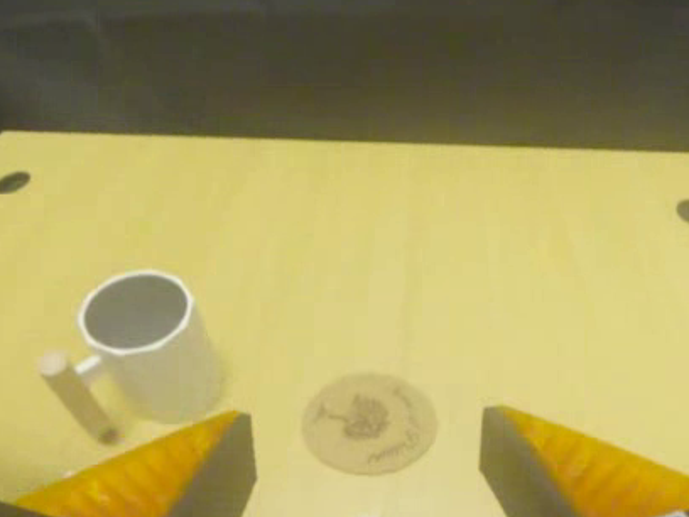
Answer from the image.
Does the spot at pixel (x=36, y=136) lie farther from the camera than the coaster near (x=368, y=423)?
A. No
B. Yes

B

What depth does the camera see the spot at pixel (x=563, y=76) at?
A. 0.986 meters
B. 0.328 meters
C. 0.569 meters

C

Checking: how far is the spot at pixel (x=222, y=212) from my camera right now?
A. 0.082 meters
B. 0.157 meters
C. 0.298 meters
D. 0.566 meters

D

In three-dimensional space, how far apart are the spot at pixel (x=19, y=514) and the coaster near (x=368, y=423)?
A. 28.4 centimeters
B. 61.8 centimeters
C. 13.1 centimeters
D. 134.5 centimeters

A

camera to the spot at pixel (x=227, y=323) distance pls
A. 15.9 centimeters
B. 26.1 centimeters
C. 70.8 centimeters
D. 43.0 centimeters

D

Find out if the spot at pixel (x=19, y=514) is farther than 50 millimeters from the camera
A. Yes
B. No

A

